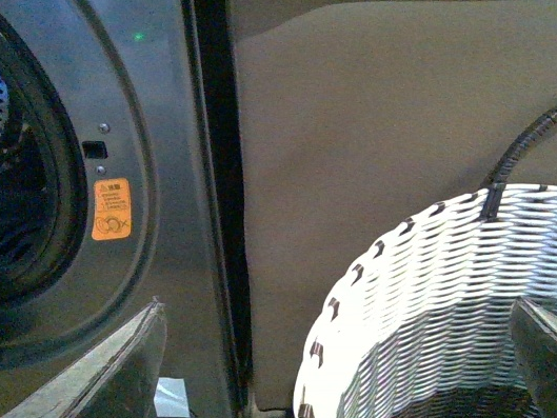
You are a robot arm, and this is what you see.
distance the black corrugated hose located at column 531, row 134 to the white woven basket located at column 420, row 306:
164 mm
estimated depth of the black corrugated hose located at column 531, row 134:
309 mm
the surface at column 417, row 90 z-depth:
319 mm
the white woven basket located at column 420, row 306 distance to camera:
355 mm
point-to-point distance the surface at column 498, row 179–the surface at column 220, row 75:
235 mm
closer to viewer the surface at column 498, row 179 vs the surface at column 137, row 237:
The surface at column 498, row 179
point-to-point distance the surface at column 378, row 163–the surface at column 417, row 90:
66 mm
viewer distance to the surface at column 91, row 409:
69 mm
